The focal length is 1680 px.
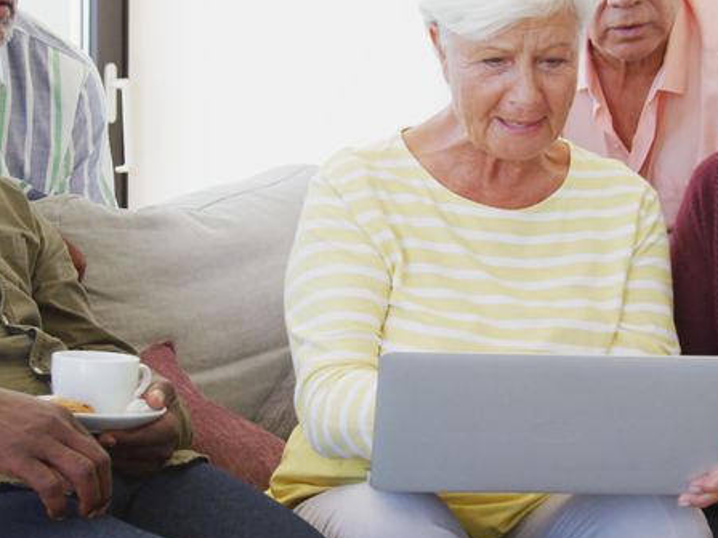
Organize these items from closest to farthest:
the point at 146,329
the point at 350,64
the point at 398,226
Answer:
the point at 398,226 < the point at 146,329 < the point at 350,64

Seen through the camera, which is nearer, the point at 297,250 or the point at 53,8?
the point at 297,250

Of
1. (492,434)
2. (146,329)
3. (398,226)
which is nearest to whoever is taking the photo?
(492,434)

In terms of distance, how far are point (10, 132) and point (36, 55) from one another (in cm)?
17

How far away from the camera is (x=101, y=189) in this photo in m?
3.07

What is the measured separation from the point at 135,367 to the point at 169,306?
65 cm

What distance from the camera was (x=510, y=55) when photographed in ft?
6.75

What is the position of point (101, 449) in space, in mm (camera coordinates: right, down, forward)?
(-267, 187, 1759)

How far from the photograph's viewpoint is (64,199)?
250 centimetres

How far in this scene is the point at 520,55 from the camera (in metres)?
2.05

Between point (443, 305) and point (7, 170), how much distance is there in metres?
1.11

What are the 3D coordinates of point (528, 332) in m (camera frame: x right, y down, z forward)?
(0.20, 0.08, 2.03)

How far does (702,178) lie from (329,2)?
95.8 inches

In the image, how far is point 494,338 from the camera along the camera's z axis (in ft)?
6.64

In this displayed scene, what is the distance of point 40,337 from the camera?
2.03 m

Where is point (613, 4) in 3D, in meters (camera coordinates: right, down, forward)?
(0.41, -0.43, 2.73)

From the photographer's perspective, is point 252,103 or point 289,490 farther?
point 252,103

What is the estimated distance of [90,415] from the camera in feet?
5.80

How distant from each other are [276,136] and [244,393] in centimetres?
218

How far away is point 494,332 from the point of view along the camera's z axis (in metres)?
2.03

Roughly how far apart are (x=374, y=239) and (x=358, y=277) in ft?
0.18

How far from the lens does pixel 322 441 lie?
77.3 inches

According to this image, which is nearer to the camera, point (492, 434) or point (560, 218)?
point (492, 434)
